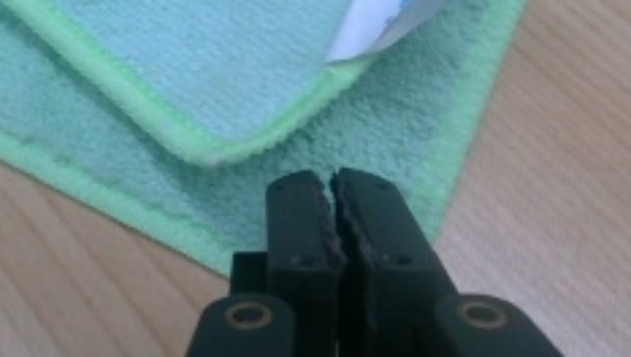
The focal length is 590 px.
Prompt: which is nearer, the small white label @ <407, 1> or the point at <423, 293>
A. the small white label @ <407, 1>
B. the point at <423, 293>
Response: B

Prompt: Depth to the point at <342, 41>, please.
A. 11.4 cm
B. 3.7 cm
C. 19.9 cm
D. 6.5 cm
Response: A

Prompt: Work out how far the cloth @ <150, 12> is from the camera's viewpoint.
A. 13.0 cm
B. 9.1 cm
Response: A

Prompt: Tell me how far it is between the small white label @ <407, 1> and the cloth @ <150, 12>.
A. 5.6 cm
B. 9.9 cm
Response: A

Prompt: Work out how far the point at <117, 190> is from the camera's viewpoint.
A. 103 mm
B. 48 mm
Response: A

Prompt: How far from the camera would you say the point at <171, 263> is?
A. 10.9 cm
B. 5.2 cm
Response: A

